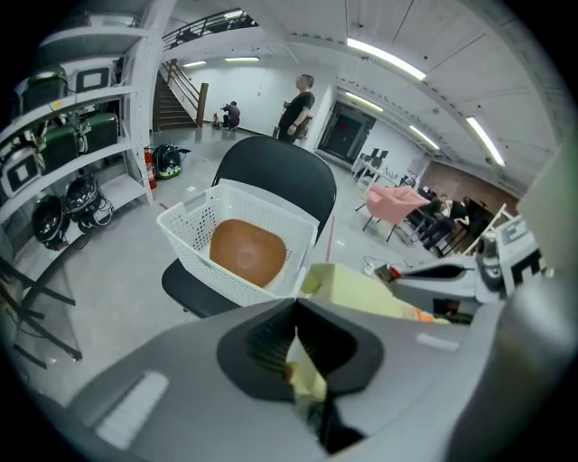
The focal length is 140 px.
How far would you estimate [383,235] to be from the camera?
197.0 centimetres

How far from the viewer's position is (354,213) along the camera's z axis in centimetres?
218.9

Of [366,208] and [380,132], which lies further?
[380,132]

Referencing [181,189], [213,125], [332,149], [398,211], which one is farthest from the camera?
[332,149]

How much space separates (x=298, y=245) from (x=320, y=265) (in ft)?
0.837

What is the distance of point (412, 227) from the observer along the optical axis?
3079 mm

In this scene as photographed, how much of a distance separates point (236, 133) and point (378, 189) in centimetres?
421.4

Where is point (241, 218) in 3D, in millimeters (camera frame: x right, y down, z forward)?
(-186, -44, 467)

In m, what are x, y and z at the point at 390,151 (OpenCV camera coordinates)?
(3.714, -3.081, 4.127)

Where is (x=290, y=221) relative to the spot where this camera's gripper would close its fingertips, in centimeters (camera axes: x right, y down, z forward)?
(-1.8, -8.3, 30.9)

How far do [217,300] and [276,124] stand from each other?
14.672ft

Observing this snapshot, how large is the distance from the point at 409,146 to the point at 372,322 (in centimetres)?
658.6

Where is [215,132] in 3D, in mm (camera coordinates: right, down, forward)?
(-2203, -2794, 3019)

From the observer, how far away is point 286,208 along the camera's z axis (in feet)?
5.244

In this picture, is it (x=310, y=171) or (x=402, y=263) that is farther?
(x=402, y=263)

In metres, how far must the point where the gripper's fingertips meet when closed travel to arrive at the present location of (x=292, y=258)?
0.365

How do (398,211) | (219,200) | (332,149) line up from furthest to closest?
(332,149), (398,211), (219,200)

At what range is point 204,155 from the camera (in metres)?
1.919

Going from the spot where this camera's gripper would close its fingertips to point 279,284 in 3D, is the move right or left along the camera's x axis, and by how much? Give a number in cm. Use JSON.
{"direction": "left", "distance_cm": 5.6}

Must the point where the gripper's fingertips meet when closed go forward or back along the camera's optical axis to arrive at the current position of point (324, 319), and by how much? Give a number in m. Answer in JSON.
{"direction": "back", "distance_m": 0.035}

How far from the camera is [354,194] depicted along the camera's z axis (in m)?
3.014

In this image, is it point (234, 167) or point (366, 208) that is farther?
point (366, 208)

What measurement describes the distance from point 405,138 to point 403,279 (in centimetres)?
646.3

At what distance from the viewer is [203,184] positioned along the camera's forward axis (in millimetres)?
1428

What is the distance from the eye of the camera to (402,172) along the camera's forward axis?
4327 mm

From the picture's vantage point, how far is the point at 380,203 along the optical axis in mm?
1600

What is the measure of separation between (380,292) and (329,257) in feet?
2.301
